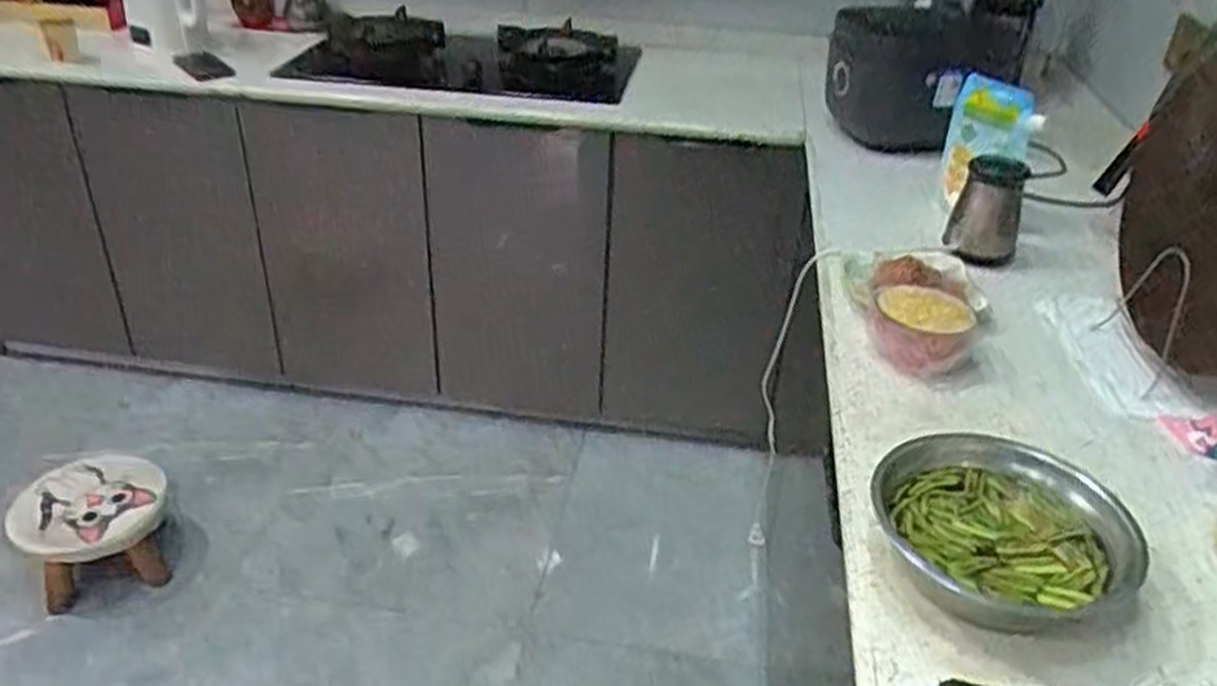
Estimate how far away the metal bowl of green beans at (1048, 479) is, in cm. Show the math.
Edge pixels: (869, 487), (1142, 586)
Physical size ≈ 25.7 cm
Size in pixels = √((1142 - 869)² + (586 - 487)²) = 290 px
Focal length ≈ 920 px
Distance from the camera = focal length · physical size / size in pixels = 920 · 25.7 / 290 = 81.5 cm
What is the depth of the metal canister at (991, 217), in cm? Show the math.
Edge pixels: (1002, 155), (973, 263)
Physical size ≈ 16.7 cm
Size in pixels = √((1002 - 973)² + (263 - 155)²) = 112 px
Distance from the camera = focal length · physical size / size in pixels = 920 · 16.7 / 112 = 137.2 cm
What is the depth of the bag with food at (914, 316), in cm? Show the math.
Edge pixels: (849, 301), (987, 301)
Physical size ≈ 18.1 cm
Size in pixels = 987 - 849 = 138 px
Distance from the camera = focal length · physical size / size in pixels = 920 · 18.1 / 138 = 120.7 cm
